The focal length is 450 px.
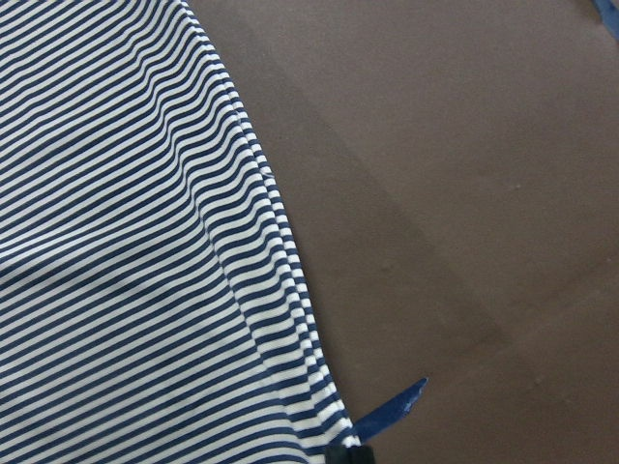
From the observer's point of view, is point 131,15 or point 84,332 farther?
point 131,15

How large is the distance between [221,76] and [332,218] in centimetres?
9.2

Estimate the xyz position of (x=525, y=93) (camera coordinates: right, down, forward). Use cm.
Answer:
(11.0, -7.0, 22.9)

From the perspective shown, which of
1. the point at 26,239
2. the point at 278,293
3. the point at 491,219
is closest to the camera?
the point at 278,293

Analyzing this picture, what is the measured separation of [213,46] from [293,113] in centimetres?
6.2

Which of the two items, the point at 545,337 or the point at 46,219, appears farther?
the point at 46,219

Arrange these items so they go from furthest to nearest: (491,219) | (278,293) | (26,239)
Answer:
(26,239)
(491,219)
(278,293)

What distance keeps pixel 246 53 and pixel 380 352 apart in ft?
0.578

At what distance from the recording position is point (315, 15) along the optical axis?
24.7 cm

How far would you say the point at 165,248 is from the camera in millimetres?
238

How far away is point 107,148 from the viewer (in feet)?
0.824

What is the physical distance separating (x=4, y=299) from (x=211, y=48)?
0.174 m

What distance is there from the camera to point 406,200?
22.9 cm

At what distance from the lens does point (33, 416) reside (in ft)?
0.739

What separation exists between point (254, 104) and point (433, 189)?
0.106 m

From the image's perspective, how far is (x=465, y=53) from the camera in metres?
0.235

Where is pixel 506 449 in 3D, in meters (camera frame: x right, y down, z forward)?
(0.092, 0.104, 0.210)

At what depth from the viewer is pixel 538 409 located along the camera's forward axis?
0.692 feet

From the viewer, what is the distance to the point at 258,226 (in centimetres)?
21.0

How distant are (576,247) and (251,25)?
0.678 ft

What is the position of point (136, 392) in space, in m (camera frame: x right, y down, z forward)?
(-0.087, 0.081, 0.223)

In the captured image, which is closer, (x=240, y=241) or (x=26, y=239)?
(x=240, y=241)

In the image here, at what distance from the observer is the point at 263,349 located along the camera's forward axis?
0.204 metres
